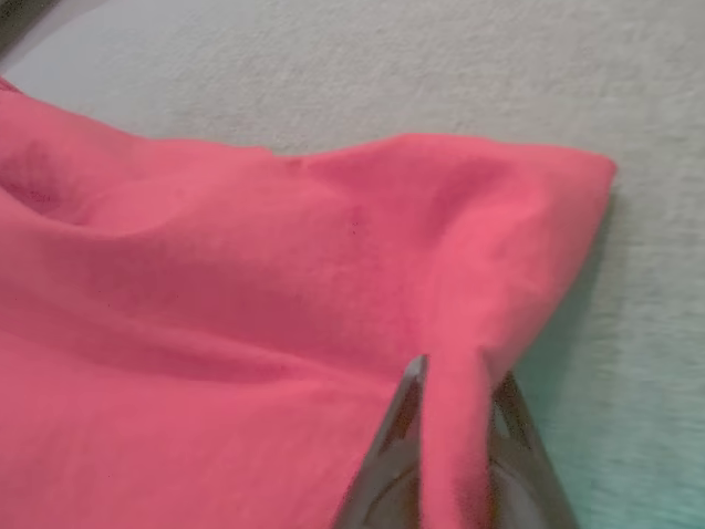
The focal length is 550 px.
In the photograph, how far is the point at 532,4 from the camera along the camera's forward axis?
17.2cm

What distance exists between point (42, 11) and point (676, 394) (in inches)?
97.86

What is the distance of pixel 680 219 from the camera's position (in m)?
0.10

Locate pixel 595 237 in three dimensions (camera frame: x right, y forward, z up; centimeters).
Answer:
(5.1, 10.9, 0.6)

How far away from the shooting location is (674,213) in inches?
4.05

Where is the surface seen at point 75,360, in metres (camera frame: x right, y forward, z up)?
(-0.071, 0.153, -0.025)

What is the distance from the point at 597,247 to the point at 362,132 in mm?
86

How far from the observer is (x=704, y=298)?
9.0cm

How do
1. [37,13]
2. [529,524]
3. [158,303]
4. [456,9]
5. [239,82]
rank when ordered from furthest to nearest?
[37,13]
[239,82]
[456,9]
[158,303]
[529,524]

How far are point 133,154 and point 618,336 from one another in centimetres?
15.7

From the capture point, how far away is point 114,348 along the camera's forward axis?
0.15 meters

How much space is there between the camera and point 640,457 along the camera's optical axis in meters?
0.08

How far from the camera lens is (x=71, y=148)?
19.1cm

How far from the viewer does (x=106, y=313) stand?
0.15 m

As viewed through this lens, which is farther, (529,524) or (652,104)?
(652,104)

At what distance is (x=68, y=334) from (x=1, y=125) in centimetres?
8.7

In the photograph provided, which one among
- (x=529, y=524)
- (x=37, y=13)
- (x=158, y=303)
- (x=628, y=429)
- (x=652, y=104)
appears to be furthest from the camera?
(x=37, y=13)

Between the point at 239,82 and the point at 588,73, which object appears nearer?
the point at 588,73

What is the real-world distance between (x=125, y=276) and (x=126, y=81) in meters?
0.18

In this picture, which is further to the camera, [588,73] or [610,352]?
[588,73]

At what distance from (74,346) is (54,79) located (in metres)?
0.27

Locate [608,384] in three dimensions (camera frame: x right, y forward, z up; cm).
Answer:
(4.5, 9.0, -2.1)

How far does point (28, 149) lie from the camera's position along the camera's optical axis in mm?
195
